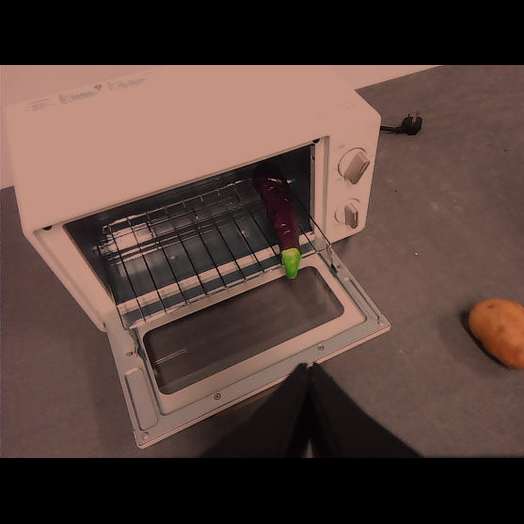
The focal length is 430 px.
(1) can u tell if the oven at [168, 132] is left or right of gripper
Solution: left
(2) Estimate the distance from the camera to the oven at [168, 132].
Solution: approximately 44 cm
